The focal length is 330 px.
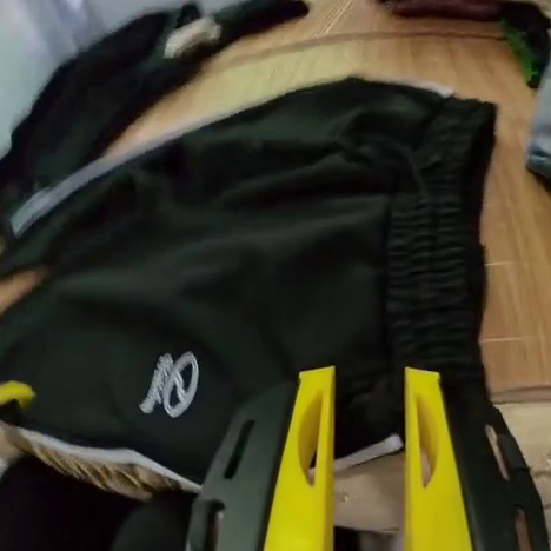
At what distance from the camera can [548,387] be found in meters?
0.135

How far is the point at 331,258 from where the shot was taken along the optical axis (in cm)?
21.2

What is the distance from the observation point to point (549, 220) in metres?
0.203

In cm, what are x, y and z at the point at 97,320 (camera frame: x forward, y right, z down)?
(30.9, -17.7, 3.2)

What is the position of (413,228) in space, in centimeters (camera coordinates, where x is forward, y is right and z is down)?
(19.6, 8.3, -3.2)

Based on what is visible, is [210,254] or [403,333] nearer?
[403,333]

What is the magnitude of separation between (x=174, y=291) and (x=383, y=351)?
6.62 inches

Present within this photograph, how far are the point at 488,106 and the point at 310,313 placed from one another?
0.267m

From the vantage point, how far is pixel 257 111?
41.3 cm

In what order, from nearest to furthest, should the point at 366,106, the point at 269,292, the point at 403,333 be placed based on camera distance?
1. the point at 403,333
2. the point at 269,292
3. the point at 366,106

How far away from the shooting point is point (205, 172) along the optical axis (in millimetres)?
351

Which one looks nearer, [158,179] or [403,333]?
[403,333]

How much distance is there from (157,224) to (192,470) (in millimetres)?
241

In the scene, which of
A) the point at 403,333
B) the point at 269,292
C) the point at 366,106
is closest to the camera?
the point at 403,333

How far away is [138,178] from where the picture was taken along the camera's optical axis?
37.2 centimetres

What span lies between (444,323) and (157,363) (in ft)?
0.684

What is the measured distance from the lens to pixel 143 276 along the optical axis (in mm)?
300

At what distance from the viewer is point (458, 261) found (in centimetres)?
16.5

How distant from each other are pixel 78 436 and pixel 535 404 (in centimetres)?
36.0

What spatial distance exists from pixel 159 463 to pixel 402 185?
265 mm

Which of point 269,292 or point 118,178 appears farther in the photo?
point 118,178

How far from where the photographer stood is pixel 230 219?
0.301m

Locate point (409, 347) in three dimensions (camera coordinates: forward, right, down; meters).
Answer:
(0.156, 0.068, 0.035)
